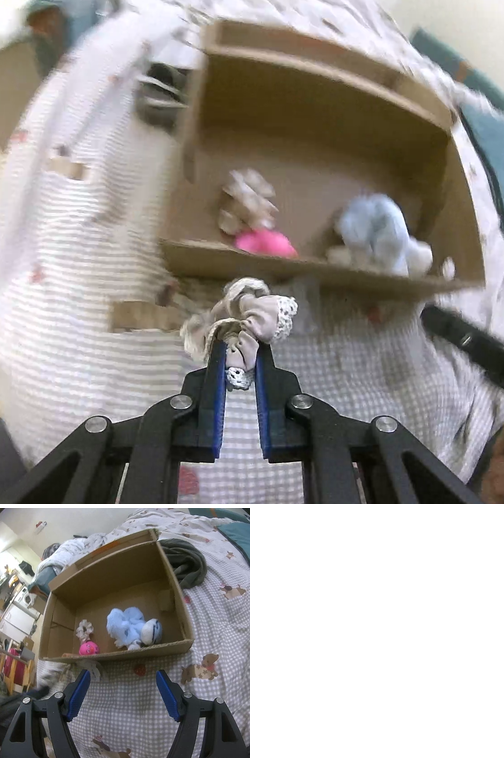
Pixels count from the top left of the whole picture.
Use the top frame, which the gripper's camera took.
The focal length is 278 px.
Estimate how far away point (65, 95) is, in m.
0.267
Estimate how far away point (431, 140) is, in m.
0.246
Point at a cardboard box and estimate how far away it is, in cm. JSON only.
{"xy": [288, 270], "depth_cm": 19.4}
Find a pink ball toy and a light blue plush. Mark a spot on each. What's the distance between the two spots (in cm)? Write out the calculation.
Pink ball toy: pixel (266, 243), depth ≈ 23.1 cm
Light blue plush: pixel (378, 232), depth ≈ 21.5 cm
Gap in the image plane ≈ 9.8 cm
Depth gap = 23.1 - 21.5 = 1.6 cm
Straight-line distance = √(gap in the image plane² + depth gap²) = √(9.8² + 1.6²) = 9.9 cm
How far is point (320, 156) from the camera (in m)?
0.302
